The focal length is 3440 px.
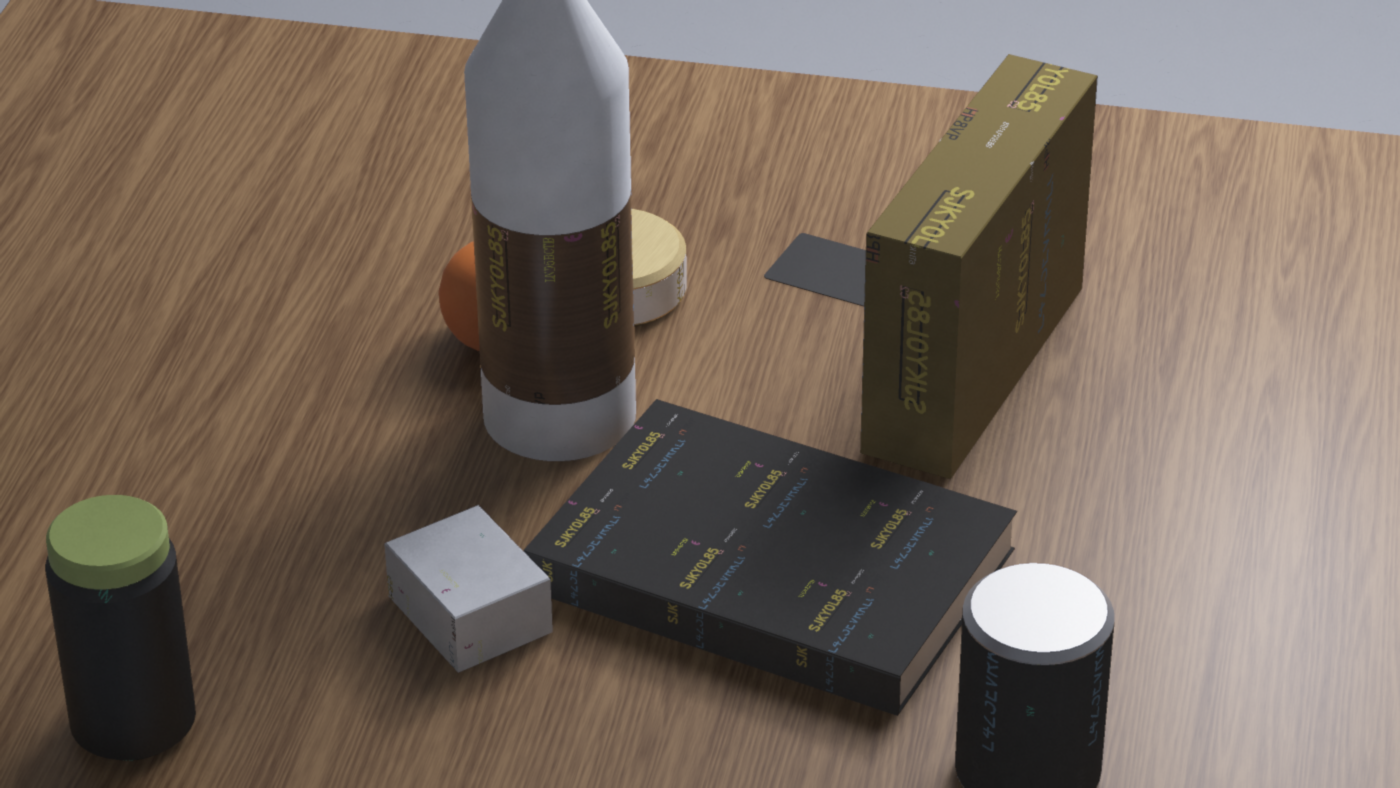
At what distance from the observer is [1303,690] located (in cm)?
179.2

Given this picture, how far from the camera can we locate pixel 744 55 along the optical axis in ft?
12.339

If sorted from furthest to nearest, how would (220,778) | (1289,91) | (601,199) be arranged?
(1289,91) → (601,199) → (220,778)

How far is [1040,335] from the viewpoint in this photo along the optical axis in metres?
2.024

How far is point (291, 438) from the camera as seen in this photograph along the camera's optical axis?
6.462 ft

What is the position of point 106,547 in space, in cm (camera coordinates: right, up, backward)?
(-29.1, -7.5, -168.7)

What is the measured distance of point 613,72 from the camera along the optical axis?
182.9 cm

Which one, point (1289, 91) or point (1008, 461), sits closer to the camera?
point (1008, 461)

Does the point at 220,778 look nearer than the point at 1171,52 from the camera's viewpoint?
Yes

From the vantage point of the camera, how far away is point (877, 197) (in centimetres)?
216.4

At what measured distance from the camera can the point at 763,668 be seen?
1.806 m

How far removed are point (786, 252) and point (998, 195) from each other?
0.823 feet

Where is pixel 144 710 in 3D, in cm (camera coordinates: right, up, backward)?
(-27.9, -15.9, -173.0)

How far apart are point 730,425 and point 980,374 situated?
143 mm

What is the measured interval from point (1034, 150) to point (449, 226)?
40.6 cm

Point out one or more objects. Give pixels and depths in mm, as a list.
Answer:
- book (773, 554): 1841 mm
- can (1033, 680): 1658 mm

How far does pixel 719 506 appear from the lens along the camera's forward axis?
1.874m

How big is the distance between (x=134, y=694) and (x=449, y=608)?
0.172 meters
